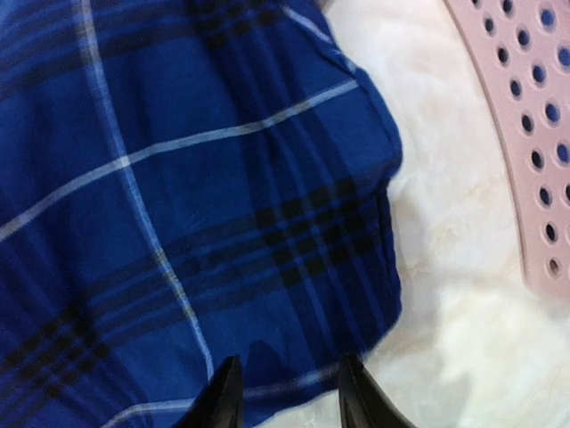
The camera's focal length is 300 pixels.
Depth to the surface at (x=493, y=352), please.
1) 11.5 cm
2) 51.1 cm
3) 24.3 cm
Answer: 1
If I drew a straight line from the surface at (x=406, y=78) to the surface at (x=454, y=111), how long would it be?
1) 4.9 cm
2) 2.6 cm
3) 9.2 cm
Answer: 2
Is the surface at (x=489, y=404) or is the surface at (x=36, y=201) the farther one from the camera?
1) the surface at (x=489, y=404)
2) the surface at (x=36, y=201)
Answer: 1
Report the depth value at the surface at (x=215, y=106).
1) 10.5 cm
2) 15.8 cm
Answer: 1
